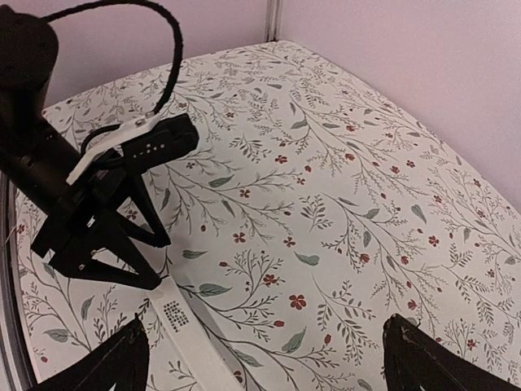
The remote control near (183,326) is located 15 centimeters from the end effector's fingertips.
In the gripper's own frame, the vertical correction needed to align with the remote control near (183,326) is 10 centimeters down.
